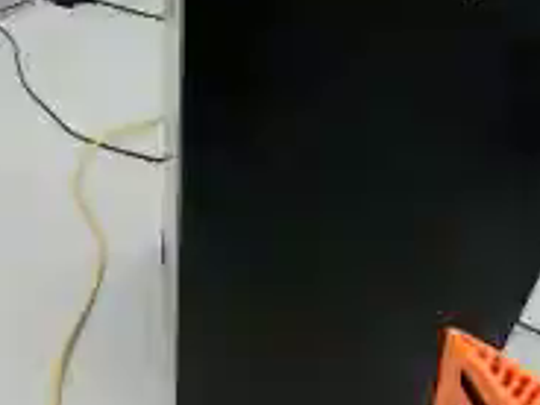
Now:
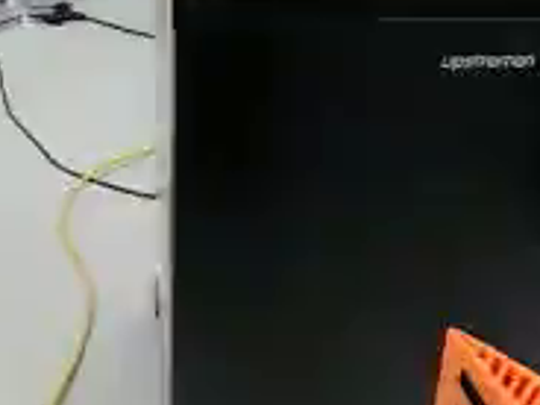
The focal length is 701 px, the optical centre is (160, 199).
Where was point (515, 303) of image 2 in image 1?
[478, 217]
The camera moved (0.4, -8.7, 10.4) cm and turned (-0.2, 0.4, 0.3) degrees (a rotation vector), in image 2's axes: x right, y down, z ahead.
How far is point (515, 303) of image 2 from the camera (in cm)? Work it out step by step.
Match in image 1: (478, 217)
Lens distortion: small
Without the rotation = (478, 217) rotated by (0.2, -0.4, -0.3) degrees = (472, 213)
Shift in y = 213 - 303 = -90 px
Pixels from centre = 213 - 199 = 14 px
Depth = (focal length * move down - pixels from centre * move ahead) / shift = (701 * (-8.7) - 14 * 10.4) / (-90) = (-6098.7 - 145.6) / (-90) = -6244.3 / (-90) = 69.4 cm
